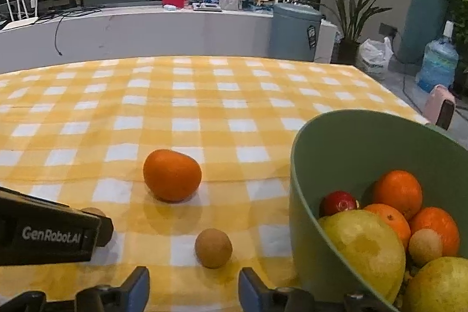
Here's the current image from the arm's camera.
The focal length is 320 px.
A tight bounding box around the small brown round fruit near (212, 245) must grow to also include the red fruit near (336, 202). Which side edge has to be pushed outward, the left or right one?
right
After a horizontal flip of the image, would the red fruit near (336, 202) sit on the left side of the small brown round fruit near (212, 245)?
yes
